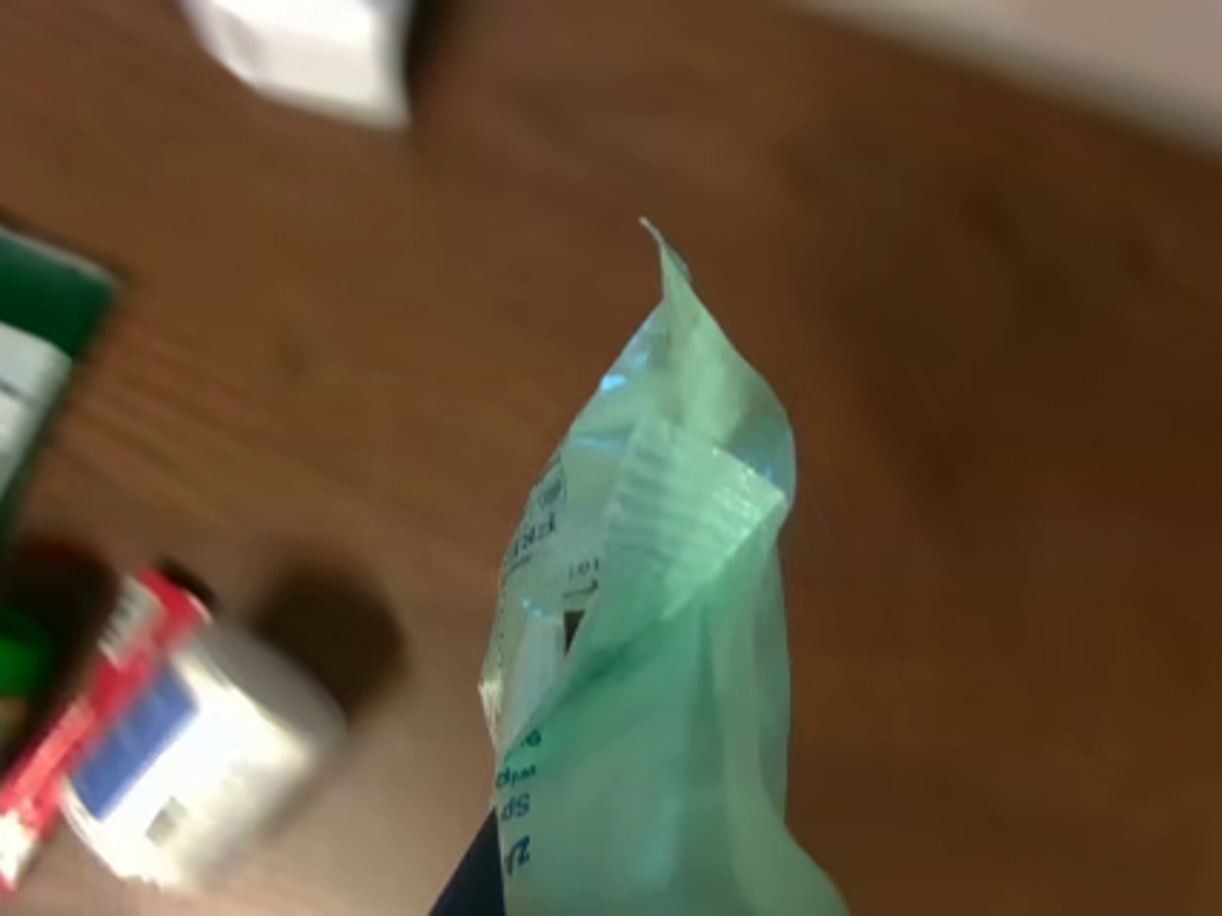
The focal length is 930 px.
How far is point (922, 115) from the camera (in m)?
0.464
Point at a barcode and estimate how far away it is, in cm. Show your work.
Location: (127, 628)
Opposite edges: (111, 660), (147, 588)
Span in the image = √((147 - 111)² + (660 - 588)²) = 80 px
True span ≈ 3.5 cm
Distance from the camera = focal length · true span / span in the image = 930 · 3.5 / 80 = 40.7 cm
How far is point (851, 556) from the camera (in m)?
0.438
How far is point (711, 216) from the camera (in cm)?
45.6
